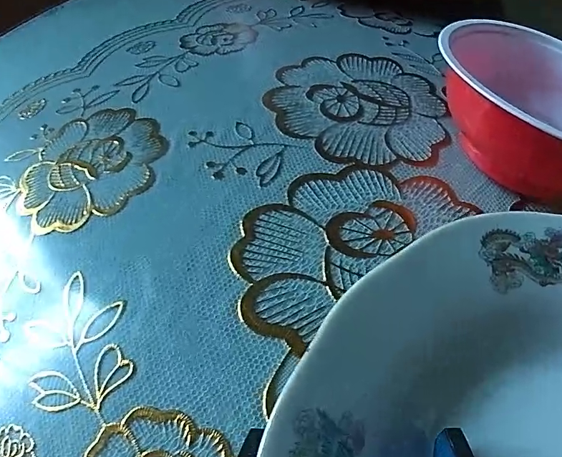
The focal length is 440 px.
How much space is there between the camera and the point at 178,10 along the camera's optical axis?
0.348 metres

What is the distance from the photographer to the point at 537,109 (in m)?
0.233

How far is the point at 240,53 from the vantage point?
28.4 centimetres

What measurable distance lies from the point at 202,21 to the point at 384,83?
0.163 m

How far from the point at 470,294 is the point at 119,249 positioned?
0.135m

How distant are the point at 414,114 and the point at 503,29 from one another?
7.9 centimetres

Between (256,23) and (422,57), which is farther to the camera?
(256,23)

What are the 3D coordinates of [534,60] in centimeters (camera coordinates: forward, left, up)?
(22.3, -14.4, 11.0)

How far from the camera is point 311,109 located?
0.237m

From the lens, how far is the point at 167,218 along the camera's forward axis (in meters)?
0.186

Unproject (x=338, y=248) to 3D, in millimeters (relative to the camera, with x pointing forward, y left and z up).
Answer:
(174, -23, -8)

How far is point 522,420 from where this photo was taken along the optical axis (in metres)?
0.117

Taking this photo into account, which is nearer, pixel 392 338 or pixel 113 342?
pixel 392 338

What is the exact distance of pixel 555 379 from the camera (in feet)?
0.404

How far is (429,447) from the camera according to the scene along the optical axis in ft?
0.369

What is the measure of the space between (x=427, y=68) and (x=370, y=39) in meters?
0.051

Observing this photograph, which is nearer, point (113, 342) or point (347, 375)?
point (347, 375)
